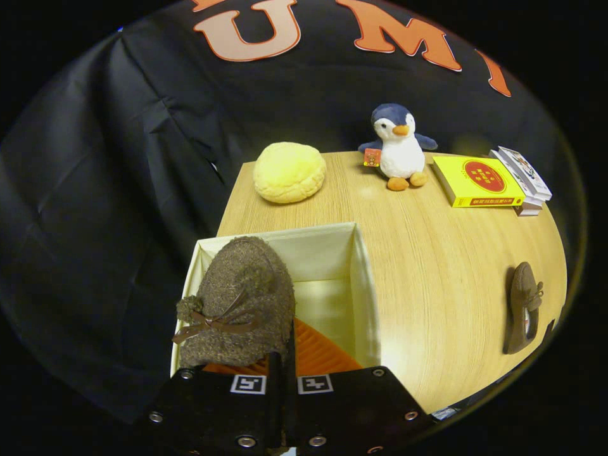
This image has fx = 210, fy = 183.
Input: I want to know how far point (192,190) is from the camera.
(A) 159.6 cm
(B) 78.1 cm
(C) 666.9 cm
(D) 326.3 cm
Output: B
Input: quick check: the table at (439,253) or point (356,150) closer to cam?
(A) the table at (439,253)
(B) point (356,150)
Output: A
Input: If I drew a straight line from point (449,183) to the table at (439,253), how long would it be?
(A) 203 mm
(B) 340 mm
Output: A
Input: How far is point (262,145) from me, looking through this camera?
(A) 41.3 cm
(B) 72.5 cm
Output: B
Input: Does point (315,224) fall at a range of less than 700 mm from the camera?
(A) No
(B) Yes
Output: B
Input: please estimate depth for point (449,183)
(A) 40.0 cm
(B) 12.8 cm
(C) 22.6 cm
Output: A
